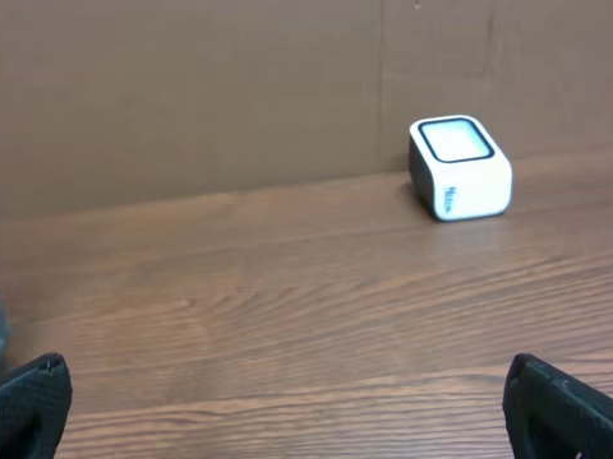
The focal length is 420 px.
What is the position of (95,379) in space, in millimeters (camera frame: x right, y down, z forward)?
(-169, 120, 319)

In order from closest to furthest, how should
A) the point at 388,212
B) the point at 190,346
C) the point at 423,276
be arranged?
the point at 190,346, the point at 423,276, the point at 388,212

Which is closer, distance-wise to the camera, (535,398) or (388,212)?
(535,398)

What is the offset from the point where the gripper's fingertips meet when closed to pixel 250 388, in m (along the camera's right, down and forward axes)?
(-0.034, 0.083, 0.208)

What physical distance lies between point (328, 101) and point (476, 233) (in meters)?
0.269

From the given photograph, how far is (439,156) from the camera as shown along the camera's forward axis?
487 millimetres

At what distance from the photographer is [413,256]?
436 millimetres

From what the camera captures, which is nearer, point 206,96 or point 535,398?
point 535,398

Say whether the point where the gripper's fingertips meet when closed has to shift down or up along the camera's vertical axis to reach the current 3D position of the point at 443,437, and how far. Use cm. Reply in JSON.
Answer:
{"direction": "down", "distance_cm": 9.6}

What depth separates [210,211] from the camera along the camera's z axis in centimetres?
56.9

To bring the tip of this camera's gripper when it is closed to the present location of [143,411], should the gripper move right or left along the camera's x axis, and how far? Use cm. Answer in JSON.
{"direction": "left", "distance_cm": 11.1}

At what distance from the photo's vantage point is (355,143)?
616 millimetres

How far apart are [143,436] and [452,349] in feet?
0.764

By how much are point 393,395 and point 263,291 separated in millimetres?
163

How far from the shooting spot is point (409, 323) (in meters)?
0.352

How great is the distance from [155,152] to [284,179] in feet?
0.640

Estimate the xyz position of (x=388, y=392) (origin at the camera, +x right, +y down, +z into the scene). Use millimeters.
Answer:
(57, 114, 293)

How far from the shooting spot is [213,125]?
1.927 ft

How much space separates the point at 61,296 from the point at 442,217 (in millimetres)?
427

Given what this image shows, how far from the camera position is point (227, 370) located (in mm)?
319

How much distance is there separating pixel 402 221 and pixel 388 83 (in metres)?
0.207

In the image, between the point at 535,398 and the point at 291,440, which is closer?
the point at 535,398

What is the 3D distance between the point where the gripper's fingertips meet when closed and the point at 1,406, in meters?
0.054

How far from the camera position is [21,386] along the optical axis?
0.076 meters

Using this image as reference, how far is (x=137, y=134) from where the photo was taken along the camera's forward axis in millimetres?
584

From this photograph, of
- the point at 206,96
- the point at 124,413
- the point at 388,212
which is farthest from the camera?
the point at 206,96

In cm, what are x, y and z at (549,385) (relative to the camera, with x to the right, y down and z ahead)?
(4.4, 2.9, 7.8)
